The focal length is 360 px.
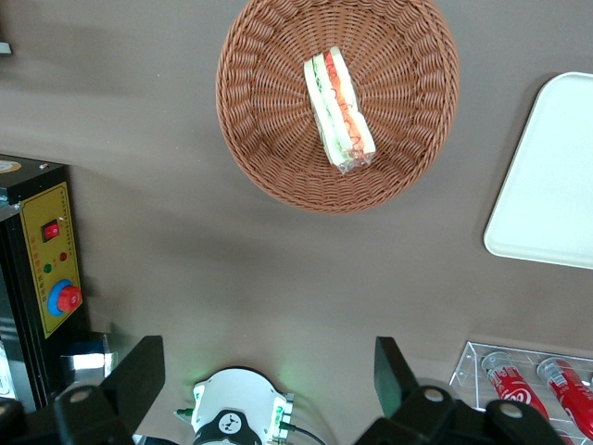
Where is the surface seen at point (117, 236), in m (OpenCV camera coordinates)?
(-0.305, 0.016, 0.599)

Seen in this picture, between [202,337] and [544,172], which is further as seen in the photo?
[202,337]

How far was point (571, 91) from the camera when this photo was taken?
18.16 inches

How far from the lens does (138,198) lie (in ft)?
1.865

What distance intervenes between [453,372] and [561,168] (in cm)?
40.3

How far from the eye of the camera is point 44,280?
0.532 metres

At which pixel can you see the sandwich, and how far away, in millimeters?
(339, 108), 404 millimeters

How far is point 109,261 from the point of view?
2.039 feet

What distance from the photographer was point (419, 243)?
569 millimetres

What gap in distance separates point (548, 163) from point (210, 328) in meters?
0.609

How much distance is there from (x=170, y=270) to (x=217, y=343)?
0.567 feet

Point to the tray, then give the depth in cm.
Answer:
[556,185], 51.5 cm

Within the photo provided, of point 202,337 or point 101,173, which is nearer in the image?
point 101,173

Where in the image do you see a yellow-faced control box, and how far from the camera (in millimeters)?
[42, 268], 522 millimeters

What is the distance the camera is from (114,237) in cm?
60.0

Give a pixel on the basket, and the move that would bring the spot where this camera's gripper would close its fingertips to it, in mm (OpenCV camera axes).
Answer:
[251, 120], offset (-53, -198, 327)

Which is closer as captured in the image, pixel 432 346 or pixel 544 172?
pixel 544 172

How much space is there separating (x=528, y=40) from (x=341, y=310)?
47.2cm

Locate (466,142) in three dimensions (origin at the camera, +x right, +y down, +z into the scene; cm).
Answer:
(23.4, -11.9, 50.0)

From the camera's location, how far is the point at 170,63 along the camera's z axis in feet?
1.583

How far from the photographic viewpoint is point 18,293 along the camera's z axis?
505mm
